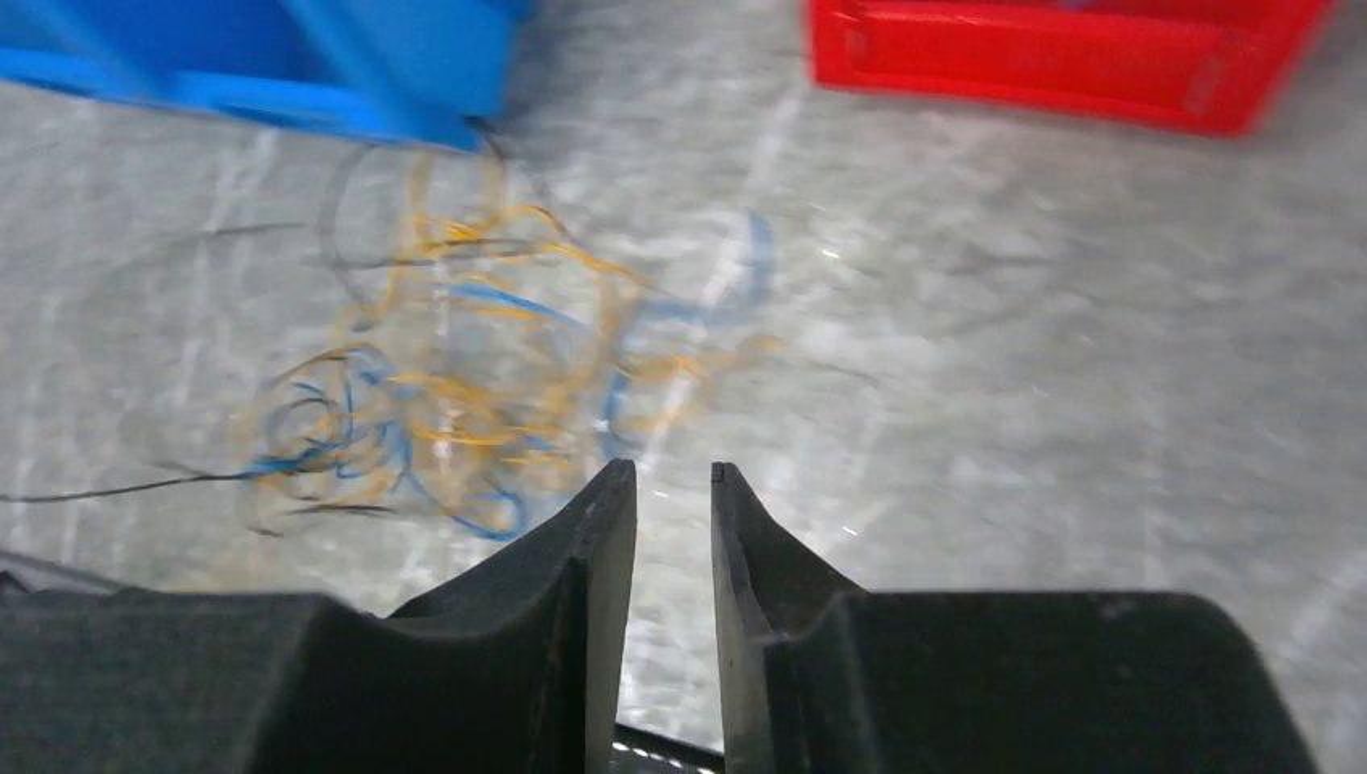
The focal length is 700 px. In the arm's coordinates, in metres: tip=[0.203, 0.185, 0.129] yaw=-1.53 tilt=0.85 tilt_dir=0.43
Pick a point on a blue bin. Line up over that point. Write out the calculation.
Blue bin: at (358, 68)
Spot straight below the gripper: (814, 403)
Offset right in the image ≈ -0.128 m
Offset up in the image ≈ 0.111 m
Image right, in the arm's axes = (cos(yaw), sin(yaw)) = (cos(-1.53), sin(-1.53)) = (0.041, -0.999)
Image up, in the arm's axes = (-sin(yaw), cos(yaw)) = (0.999, 0.041)
Move = offset right × image right + offset up × image up = -0.128 × (0.041, -0.999) + 0.111 × (0.999, 0.041) = (0.106, 0.132) m
New position = tip + move = (0.203, 0.185) + (0.106, 0.132) = (0.309, 0.317) m
Distance to move = √(0.106² + 0.132²) = 0.169 m
Already lined up (within 0.02 m)? 0.169 ≥ 0.02, so no
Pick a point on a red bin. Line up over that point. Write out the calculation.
Red bin: at (1179, 65)
Spot straight below the gripper: (814, 403)
Offset right in the image ≈ 0.102 m
Offset up in the image ≈ 0.095 m
Image right, in the arm's axes = (cos(yaw), sin(yaw)) = (cos(-1.53), sin(-1.53)) = (0.041, -0.999)
Image up, in the arm's axes = (-sin(yaw), cos(yaw)) = (0.999, 0.041)
Move = offset right × image right + offset up × image up = 0.102 × (0.041, -0.999) + 0.095 × (0.999, 0.041) = (0.099, -0.098) m
New position = tip + move = (0.203, 0.185) + (0.099, -0.098) = (0.302, 0.087) m
Distance to move = √(0.099² + (-0.098)²) = 0.139 m
Already lined up (within 0.02 m)? 0.139 ≥ 0.02, so no
